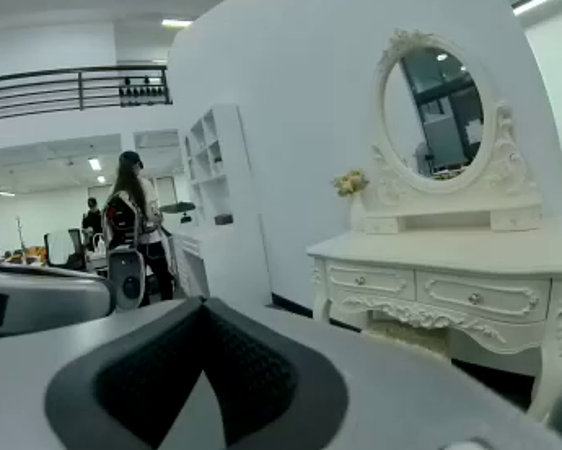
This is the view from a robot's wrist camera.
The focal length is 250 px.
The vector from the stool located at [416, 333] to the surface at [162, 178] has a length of 13.9 feet.
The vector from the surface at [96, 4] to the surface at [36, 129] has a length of 8.3 feet.
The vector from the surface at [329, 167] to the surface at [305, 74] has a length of 1.9 feet.
